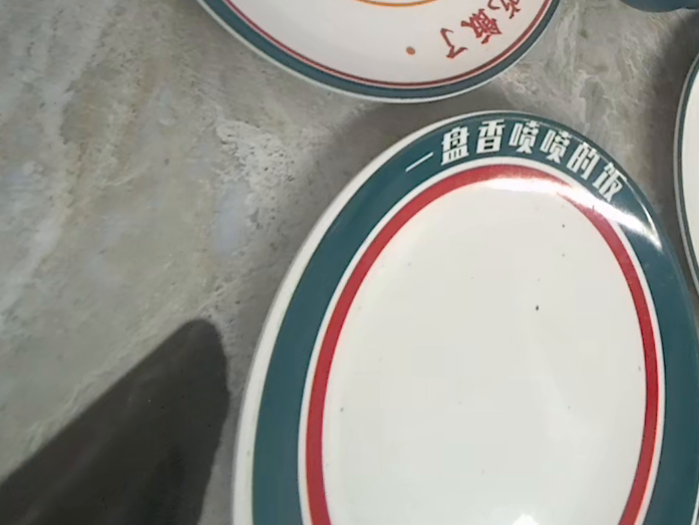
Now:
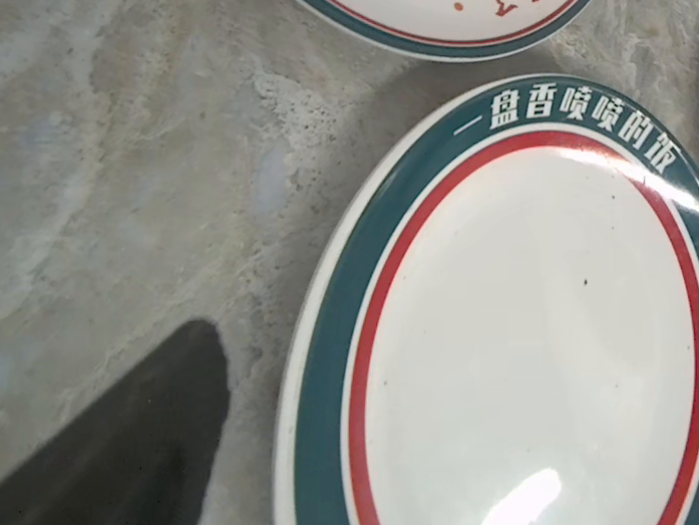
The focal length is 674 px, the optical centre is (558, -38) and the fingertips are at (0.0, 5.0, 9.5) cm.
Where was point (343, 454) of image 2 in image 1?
[300, 477]
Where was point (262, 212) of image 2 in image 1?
[223, 250]
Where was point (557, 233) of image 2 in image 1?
[508, 262]
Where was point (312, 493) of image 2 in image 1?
[270, 515]
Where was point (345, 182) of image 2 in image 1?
[303, 219]
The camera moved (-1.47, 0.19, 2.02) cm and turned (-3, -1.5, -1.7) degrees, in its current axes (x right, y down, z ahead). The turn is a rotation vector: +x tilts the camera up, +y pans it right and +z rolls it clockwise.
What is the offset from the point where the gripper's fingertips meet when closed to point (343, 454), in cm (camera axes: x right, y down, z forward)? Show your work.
Match in image 1: (300, 477)
Lens distortion: small
With the camera's turn undone = (300, 477) rotated by (3, 1.5, 1.7) degrees = (315, 412)
Parallax in y = 412 - 454 = -42 px
Pixels from centre = 412 - (-38) = 450 px
Depth = (focal length · move down - pixels from centre · move ahead) / parallax = (674 · 0.19 - 450 · 2.02) / (-42) = (128.06 - 909) / (-42) = -780.94 / (-42) = 18.6 cm
Right of the camera ≈ -5.9 cm
Down from the camera ≈ 12.7 cm
Offset = (right, down, depth) - fingertips = (-5.9, 12.7, 18.6) - (0.0, 5.0, 9.5) = (-5.9, 7.7, 9.1) cm
Between the fingers? no
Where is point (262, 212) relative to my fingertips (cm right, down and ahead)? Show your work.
Match in image 1: (223, 250)
Lens distortion: small
With the camera's turn undone = (223, 250) rotated by (3, 1.5, 1.7) degrees = (244, 196)
Parallax in x = 244 - 262 = -18 px
Pixels from centre = 244 - 558 = -314 px
Depth = (focal length · move right - pixels from centre · move ahead) / parallax = (674 · (-1.47) - (-314) · 2.02) / (-18) = (-990.78 - (-634.28)) / (-18) = -356.5 / (-18) = 19.8 cm
Right of the camera ≈ -8.7 cm
Down from the camera ≈ 6.8 cm
Offset = (right, down, depth) - fingertips = (-8.7, 6.8, 19.8) - (0.0, 5.0, 9.5) = (-8.7, 1.8, 10.3) cm
Between the fingers? no
